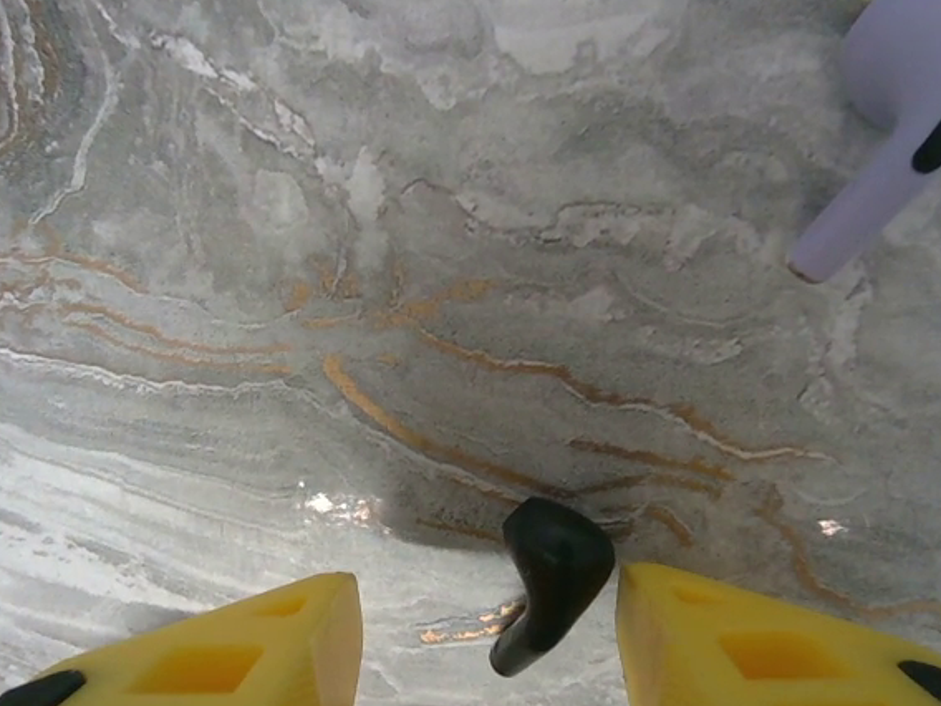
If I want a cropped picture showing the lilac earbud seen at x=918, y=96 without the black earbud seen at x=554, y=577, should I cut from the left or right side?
left

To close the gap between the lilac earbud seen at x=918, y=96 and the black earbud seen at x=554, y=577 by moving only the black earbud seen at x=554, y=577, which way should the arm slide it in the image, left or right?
right

